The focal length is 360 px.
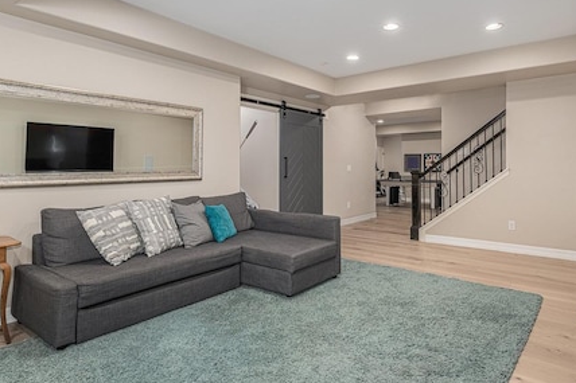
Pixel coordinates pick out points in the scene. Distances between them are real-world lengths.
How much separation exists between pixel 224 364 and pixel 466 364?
4.66 feet

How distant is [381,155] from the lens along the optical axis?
1179cm

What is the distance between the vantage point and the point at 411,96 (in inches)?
216

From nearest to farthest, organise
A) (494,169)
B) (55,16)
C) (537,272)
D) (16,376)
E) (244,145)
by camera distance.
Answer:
(16,376) → (55,16) → (537,272) → (494,169) → (244,145)

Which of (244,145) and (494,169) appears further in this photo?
(244,145)

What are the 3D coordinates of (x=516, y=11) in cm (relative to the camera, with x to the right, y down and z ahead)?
(211, -166, 298)

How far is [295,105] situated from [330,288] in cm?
356

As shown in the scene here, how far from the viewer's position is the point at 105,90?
3.60m

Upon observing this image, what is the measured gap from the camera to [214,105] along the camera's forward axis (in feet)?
14.7

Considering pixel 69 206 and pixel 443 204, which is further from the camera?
pixel 443 204

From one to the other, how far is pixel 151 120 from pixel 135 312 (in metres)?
2.01

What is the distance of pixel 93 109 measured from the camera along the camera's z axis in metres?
3.57

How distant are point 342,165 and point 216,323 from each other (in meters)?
4.85

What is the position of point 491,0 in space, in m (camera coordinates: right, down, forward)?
(1.76, -1.65, 2.81)

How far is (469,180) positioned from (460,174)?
0.62 ft

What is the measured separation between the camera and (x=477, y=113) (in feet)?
18.6

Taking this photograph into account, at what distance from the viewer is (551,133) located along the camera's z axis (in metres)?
4.27

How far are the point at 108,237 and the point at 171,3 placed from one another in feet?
6.76

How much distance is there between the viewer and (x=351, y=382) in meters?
1.98

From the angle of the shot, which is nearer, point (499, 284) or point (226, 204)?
point (499, 284)

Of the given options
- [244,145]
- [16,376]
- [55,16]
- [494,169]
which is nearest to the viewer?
[16,376]

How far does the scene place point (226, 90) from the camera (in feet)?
15.1

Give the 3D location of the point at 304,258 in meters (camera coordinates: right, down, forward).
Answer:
(0.18, 0.60, 3.32)
